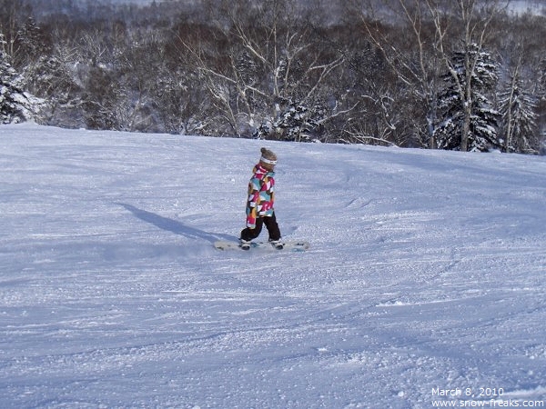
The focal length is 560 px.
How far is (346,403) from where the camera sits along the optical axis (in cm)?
311

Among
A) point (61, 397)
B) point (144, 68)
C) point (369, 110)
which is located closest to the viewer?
point (61, 397)

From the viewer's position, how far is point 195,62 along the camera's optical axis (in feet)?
97.7

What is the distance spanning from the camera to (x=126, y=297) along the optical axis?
505 cm

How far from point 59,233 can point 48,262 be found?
4.51 feet

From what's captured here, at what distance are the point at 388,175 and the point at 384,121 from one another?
23.5m

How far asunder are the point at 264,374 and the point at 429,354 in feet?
3.66

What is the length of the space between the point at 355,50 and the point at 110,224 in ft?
98.1

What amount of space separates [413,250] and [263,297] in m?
2.35

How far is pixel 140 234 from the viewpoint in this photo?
7523 millimetres

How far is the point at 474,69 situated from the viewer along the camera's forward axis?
26.1m

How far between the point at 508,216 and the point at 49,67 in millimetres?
40559

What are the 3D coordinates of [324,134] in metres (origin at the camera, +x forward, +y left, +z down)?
(36.12, -3.31, -4.49)

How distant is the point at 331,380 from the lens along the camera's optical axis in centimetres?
337

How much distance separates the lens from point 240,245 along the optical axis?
6.72 m

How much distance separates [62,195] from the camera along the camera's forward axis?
31.2ft

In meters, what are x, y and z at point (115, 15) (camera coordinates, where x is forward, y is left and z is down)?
(75.12, 21.17, -25.32)

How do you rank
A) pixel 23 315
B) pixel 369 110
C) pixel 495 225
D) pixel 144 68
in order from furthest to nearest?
pixel 144 68 > pixel 369 110 > pixel 495 225 > pixel 23 315

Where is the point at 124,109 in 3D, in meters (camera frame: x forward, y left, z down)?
(39.50, 10.49, -6.70)

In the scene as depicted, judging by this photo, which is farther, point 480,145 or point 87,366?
point 480,145

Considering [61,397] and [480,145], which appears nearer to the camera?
[61,397]

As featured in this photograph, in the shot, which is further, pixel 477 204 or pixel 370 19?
pixel 370 19

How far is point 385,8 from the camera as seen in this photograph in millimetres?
27547
